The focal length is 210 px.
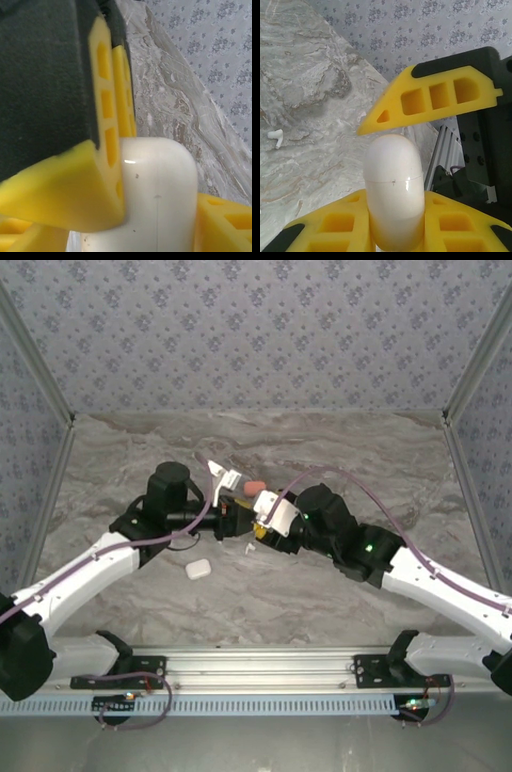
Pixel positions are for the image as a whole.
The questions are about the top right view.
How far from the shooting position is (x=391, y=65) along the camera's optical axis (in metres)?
0.72

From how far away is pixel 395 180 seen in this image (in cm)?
7.0

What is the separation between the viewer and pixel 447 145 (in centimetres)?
67.9

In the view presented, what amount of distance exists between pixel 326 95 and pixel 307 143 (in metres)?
0.14

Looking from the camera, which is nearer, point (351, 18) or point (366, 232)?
point (366, 232)

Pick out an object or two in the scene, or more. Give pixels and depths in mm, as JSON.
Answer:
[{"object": "white charging case", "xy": [394, 184], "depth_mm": 70}, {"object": "marble table", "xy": [286, 78], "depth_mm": 418}]

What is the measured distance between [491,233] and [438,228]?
16 millimetres

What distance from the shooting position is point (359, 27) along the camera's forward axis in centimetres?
69.6

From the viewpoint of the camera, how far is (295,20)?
54.1 centimetres

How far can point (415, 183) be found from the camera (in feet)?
0.24

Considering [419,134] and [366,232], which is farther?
[419,134]

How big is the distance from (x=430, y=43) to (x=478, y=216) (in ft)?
2.15

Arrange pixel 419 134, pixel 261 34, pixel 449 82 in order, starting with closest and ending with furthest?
pixel 449 82 < pixel 261 34 < pixel 419 134

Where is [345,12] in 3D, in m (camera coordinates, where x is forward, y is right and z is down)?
(0.686, -0.136, -0.380)

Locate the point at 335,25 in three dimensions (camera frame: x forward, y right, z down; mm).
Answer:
(716, -175, -352)

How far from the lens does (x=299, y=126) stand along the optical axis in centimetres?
37.6

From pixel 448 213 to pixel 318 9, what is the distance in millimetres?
810

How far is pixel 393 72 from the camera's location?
73.2 cm
